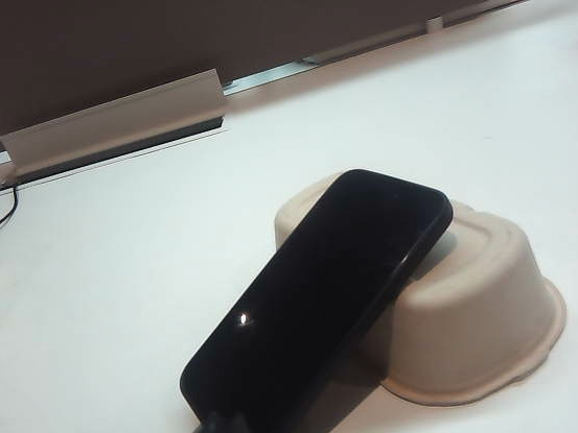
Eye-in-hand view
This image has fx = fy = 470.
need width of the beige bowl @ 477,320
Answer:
2.9 inches.
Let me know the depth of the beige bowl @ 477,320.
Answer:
8.6 inches.
